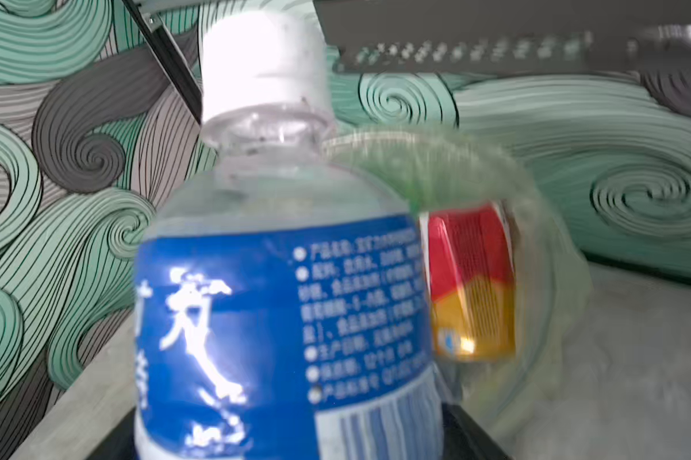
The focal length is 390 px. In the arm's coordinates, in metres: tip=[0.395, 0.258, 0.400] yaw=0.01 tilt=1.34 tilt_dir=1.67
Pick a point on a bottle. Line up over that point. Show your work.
Bottle: at (290, 409)
Spot straight below the gripper: (287, 428)
Offset right in the picture: about 0.012 m
Offset up in the picture: about -0.008 m (as if seen from straight overhead; perspective puts the point's pixel above the landing spot)
Picture right, in the arm's axes = (cos(yaw), sin(yaw)) = (cos(0.01), sin(0.01)) = (1.000, 0.010)
Picture up, in the arm's axes = (-sin(yaw), cos(yaw)) = (-0.010, 1.000)
Move = offset right * picture right + offset up * picture up = 0.012 * (1.000, 0.010) + (-0.008) * (-0.010, 1.000) = (0.012, -0.008) m
New position = tip + move = (0.395, 0.258) + (0.012, -0.008) = (0.407, 0.250) m
Distance to move = sqrt(0.012^2 + (-0.008)^2) = 0.014 m
Lined up before the move (within 0.02 m)? 0.014 < 0.02, so yes
